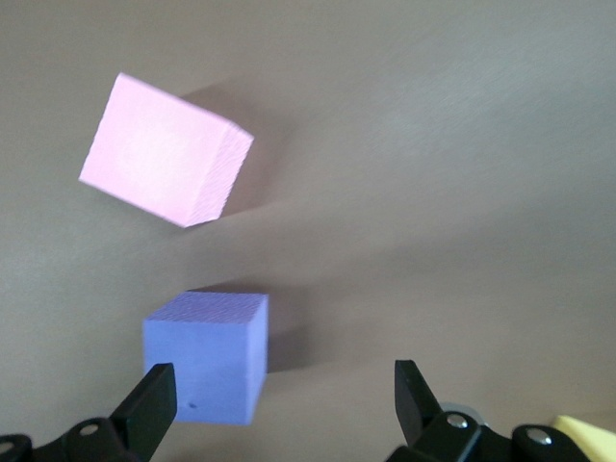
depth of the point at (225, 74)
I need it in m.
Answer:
It's roughly 0.242m from the lens.
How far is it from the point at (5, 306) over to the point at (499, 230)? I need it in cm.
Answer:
~35.1cm
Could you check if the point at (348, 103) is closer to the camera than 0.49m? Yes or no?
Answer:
Yes.
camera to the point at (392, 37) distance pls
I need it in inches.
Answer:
The point at (392, 37) sits about 9.2in away.
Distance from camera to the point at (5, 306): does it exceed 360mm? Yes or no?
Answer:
No.
